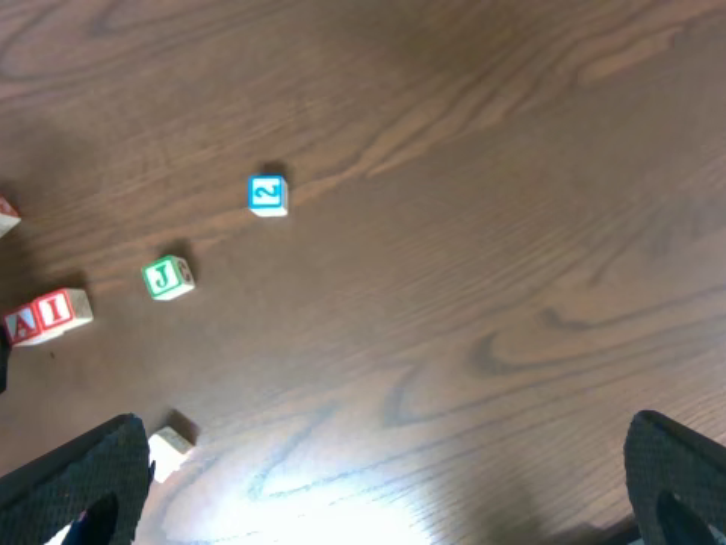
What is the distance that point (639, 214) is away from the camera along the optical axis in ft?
1.485

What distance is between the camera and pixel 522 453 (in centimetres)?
43.8

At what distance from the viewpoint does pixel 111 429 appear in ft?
0.284

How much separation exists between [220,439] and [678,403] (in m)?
0.419

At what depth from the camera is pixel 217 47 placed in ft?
1.578

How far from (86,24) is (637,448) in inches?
22.93

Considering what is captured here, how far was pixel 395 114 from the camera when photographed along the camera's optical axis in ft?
1.538

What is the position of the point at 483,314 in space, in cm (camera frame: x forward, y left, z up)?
(45.0, -11.1, -3.8)

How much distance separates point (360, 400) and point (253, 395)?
0.321 feet

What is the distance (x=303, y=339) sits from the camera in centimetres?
45.4

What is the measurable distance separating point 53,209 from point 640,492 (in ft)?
1.725

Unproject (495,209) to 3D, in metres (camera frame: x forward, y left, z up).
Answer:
(0.458, -0.125, 0.059)

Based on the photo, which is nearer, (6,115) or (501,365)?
(501,365)

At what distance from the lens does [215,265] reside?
463mm

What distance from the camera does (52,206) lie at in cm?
47.3

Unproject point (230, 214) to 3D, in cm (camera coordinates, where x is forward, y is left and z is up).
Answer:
(46.6, 12.4, 5.5)

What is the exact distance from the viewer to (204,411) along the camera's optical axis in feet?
1.482

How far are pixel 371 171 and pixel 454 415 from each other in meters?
0.238

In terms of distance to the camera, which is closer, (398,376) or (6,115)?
(398,376)
